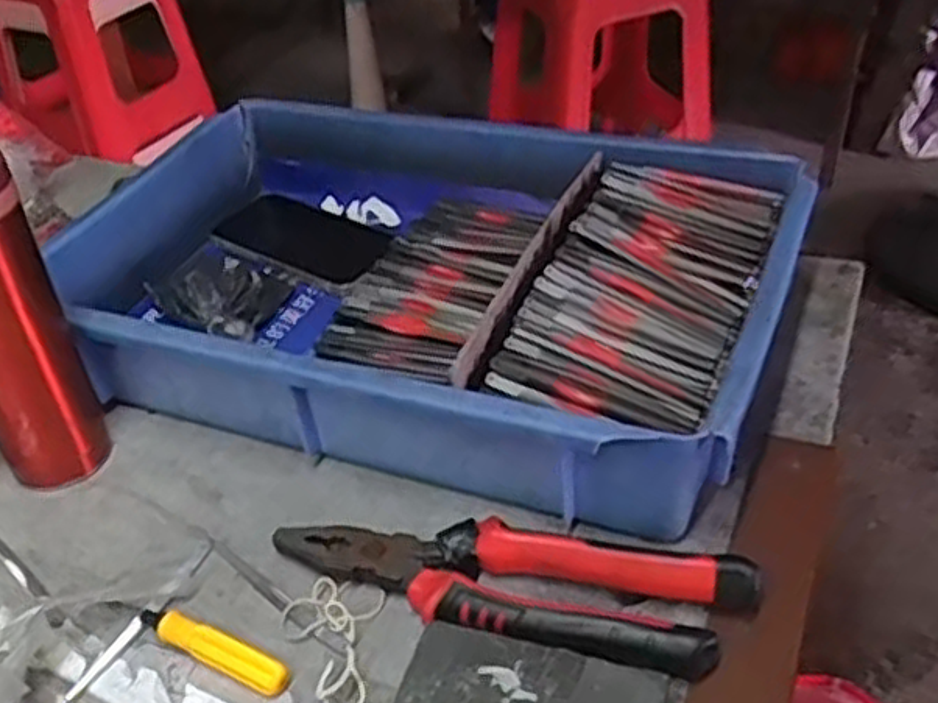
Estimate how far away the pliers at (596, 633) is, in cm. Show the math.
Edges: (271, 537), (754, 609)
True span parallel to the image plane ~ 22.8 cm
Span in pixels = sqrt((754 - 271)**2 + (609 - 537)**2) = 488 px
Focal length ~ 980 px
Distance = focal length * true span / span in pixels = 980 * 22.8 / 488 = 45.8 cm
